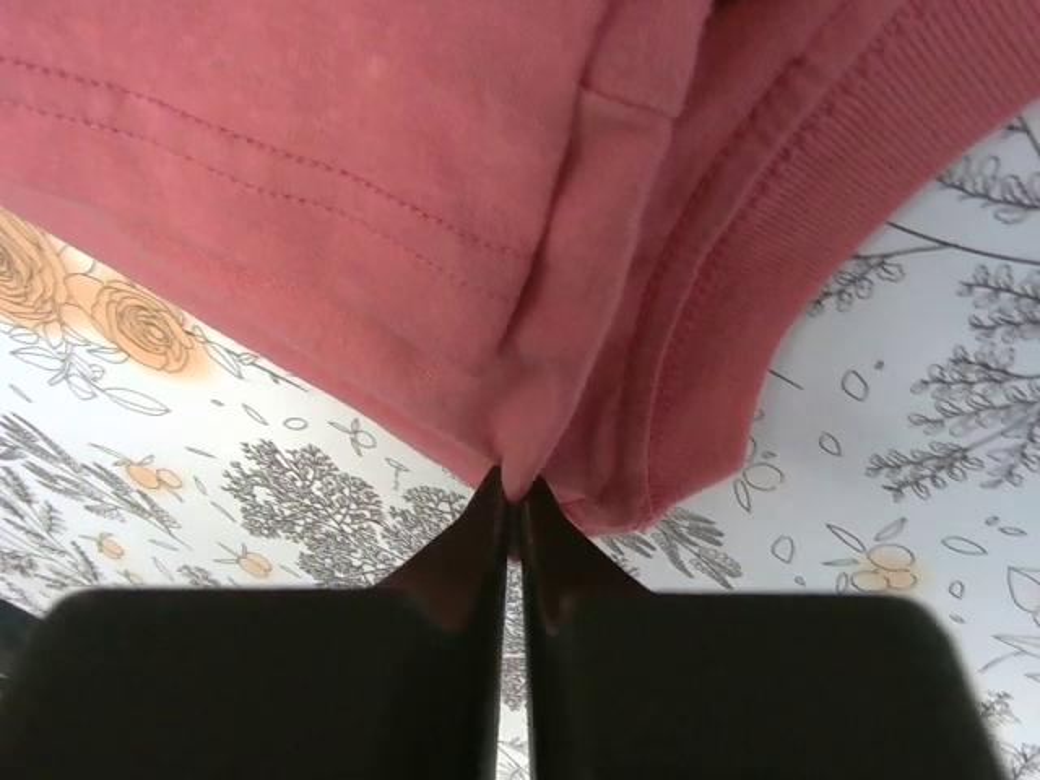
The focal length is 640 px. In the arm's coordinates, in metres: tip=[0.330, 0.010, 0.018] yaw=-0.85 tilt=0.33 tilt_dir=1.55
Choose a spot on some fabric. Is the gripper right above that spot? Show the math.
Fabric: at (537, 239)
Spot straight below the gripper: (522, 458)
Gap right in the image ≈ 0.007 m
Gap up in the image ≈ 0.062 m
Image right, in the arm's axes = (cos(yaw), sin(yaw)) = (cos(-0.85), sin(-0.85)) = (0.660, -0.751)
Image up, in the arm's axes = (-sin(yaw), cos(yaw)) = (0.751, 0.660)
Move = gap right × image right + gap up × image up = 0.007 × (0.660, -0.751) + 0.062 × (0.751, 0.660) = (0.051, 0.036) m
New position = tip + move = (0.330, 0.010) + (0.051, 0.036) = (0.381, 0.046) m
Length of the move = √(0.051² + 0.036²) = 0.062 m
Lined up (within 0.02 m)? 0.062 ≥ 0.02, so no
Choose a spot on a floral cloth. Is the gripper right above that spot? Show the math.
Floral cloth: at (168, 459)
Spot straight below the gripper: (522, 458)
Gap right in the image ≈ -0.113 m
Gap up in the image ≈ -0.029 m
Image right, in the arm's axes = (cos(yaw), sin(yaw)) = (cos(-0.85), sin(-0.85)) = (0.660, -0.751)
Image up, in the arm's axes = (-sin(yaw), cos(yaw)) = (0.751, 0.660)
Move = gap right × image right + gap up × image up = -0.113 × (0.660, -0.751) + (-0.029) × (0.751, 0.660) = (-0.096, 0.066) m
New position = tip + move = (0.330, 0.010) + (-0.096, 0.066) = (0.234, 0.076) m
Length of the move = √((-0.096)² + 0.066²) = 0.116 m
Lined up (within 0.02 m)? 0.116 ≥ 0.02, so no
